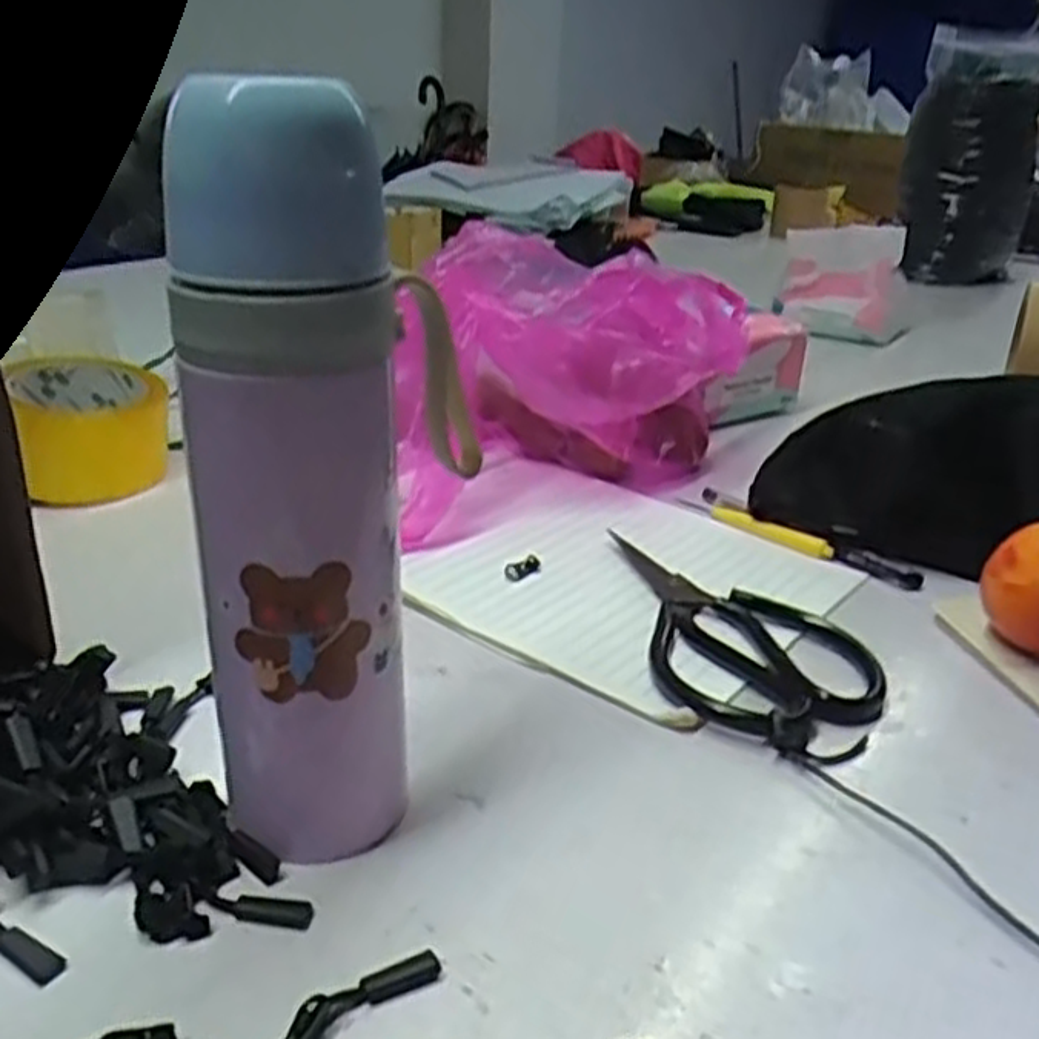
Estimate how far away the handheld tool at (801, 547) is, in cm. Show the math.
Edge pixels: (681, 500), (923, 584)
True span parallel to the image plane ~ 14.5 cm
Span in the image = sqrt((923 - 681)**2 + (584 - 500)**2) = 256 px
Focal length ~ 1000 px
Distance = focal length * true span / span in the image = 1000 * 14.5 / 256 = 56.6 cm
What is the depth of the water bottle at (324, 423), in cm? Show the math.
Edge pixels: (284, 74), (374, 847)
True span parallel to the image plane ~ 25.6 cm
Span in the image = sqrt((374 - 284)**2 + (847 - 74)**2) = 778 px
Distance = focal length * true span / span in the image = 1000 * 25.6 / 778 = 32.9 cm
